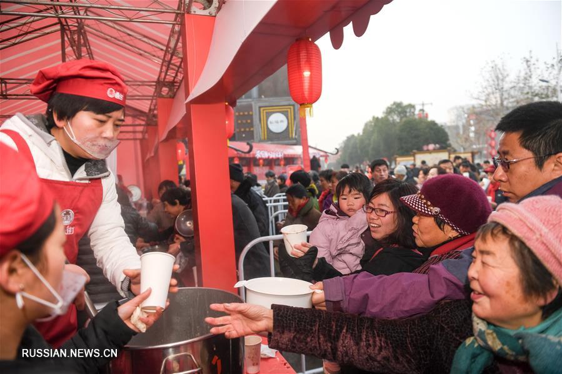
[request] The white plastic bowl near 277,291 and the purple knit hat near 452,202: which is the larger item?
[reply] It'd be the purple knit hat.
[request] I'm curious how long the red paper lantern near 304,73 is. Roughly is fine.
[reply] I'd put the red paper lantern near 304,73 at 393 mm.
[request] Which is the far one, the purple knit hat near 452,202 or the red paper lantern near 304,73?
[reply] The red paper lantern, I'd say.
